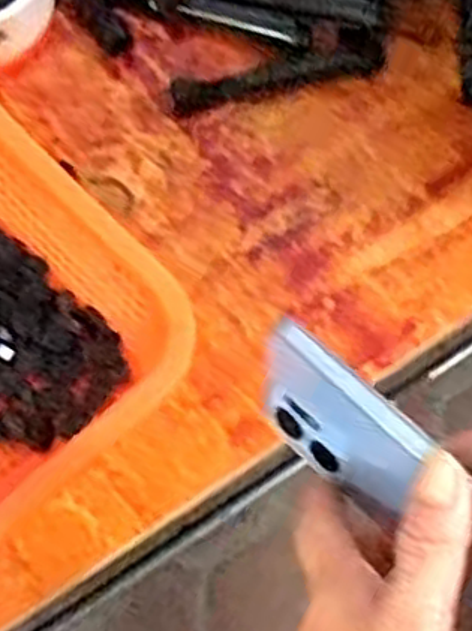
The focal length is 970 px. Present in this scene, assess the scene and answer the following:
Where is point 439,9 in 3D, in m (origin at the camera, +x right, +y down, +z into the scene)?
(0.140, -0.207, 0.671)

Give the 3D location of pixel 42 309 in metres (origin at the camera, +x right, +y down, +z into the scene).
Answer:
(-0.114, -0.002, 0.596)

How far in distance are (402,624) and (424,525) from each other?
0.106ft

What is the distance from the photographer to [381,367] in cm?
60.4

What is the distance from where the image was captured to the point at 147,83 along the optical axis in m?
0.67

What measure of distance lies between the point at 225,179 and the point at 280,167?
38mm

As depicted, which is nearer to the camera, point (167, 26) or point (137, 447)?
point (137, 447)

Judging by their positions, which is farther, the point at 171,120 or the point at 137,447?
the point at 171,120

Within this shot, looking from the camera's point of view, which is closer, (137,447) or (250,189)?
(137,447)

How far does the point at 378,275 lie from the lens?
2.049 ft

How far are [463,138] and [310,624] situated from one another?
0.43 metres

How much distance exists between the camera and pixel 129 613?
1.16 metres

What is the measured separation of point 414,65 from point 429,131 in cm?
4.7

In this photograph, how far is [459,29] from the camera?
2.207 feet

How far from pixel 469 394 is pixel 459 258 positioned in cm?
68.9

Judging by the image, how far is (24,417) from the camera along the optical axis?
578 mm

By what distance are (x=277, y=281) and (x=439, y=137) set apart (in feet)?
0.51

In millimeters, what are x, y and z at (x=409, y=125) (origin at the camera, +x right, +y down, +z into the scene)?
(119, -129, 665)

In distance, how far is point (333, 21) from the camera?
66.6cm

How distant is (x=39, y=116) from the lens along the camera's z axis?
0.66 metres

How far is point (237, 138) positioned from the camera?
2.163 feet
